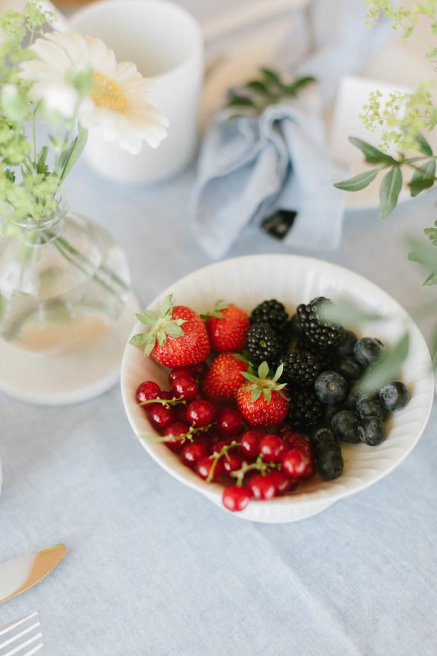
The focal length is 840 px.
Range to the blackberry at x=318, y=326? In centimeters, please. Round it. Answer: Approximately 44 centimeters.
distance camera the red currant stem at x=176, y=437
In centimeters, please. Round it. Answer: Approximately 41 centimeters.
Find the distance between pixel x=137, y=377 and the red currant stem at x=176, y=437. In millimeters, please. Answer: Approximately 43 millimeters.
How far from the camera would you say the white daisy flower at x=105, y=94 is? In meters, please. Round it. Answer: Approximately 0.39 meters.
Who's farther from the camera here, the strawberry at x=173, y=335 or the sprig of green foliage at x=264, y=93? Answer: The sprig of green foliage.
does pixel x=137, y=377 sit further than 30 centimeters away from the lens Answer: Yep.
